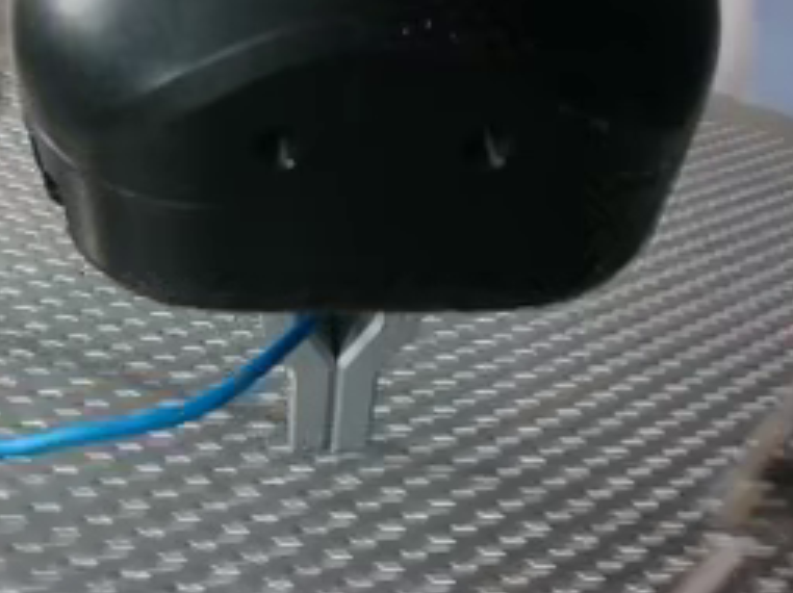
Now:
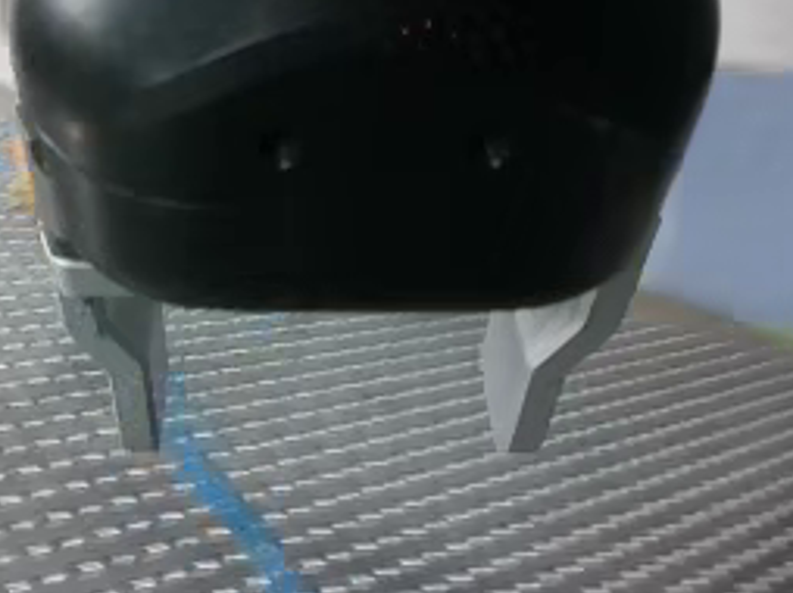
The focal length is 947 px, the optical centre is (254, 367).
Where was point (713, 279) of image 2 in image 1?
[782, 101]
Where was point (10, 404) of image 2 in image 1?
hidden
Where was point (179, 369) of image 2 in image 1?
hidden
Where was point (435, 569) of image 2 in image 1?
[650, 334]
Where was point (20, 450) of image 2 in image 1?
hidden
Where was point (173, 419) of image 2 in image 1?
hidden
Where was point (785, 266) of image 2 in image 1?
out of view
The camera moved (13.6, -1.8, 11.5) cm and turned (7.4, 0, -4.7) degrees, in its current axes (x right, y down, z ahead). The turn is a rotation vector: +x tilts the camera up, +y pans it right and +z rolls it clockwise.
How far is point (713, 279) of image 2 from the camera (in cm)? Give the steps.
Match in image 1: (782, 101)
Lens distortion: small
With the camera's turn undone = (782, 101) rotated by (-7.4, 0, 4.7) degrees = (784, 271)
Disparity in x = 784 − 713 = 71 px
Pixels from centre = 784 − 254 = 530 px
Depth = (focal length × move right − pixels from centre × move ahead) / disparity = (947 × 13.6 − 530 × 11.5) / 71 = (12879.2 − 6095) / 71 = 6784.2 / 71 = 95.6 cm
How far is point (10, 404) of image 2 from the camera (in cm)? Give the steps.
Match in image 1: hidden, so can't triangulate
Depth ≈ 42.2 cm
